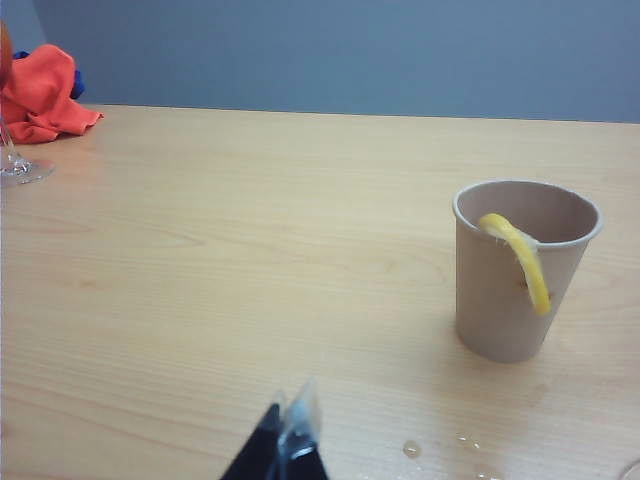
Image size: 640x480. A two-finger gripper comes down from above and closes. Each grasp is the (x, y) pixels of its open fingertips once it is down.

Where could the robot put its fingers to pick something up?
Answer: [[442, 213], [600, 272]]

